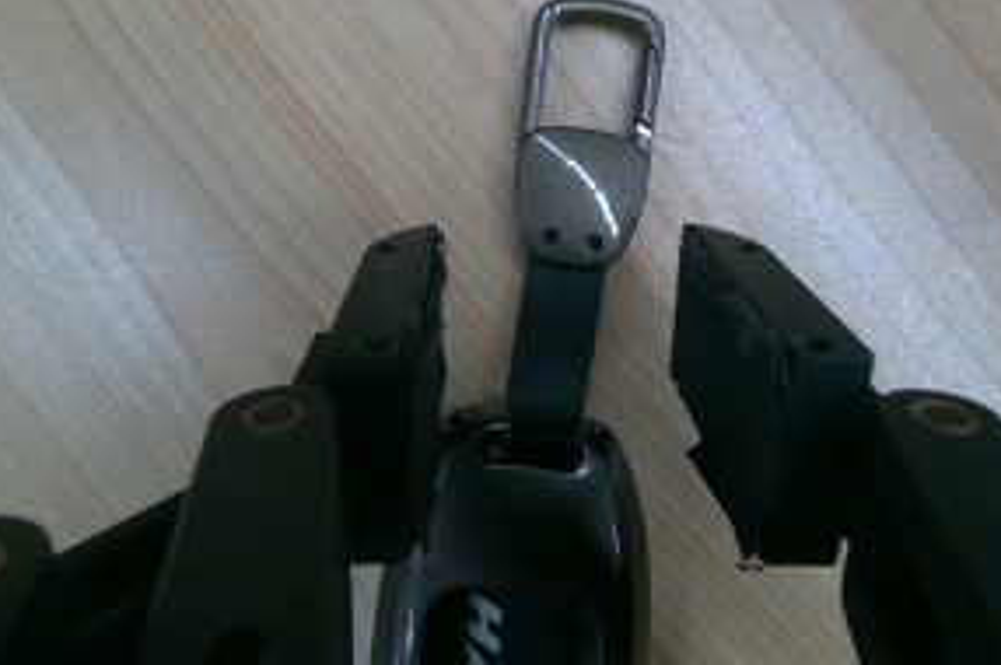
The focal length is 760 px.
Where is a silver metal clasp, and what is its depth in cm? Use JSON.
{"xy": [582, 166], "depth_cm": 11.7}
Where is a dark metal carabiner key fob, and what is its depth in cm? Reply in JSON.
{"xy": [519, 586], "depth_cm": 10.9}
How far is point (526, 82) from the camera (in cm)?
12.3
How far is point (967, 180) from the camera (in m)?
0.124
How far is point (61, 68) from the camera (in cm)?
12.9
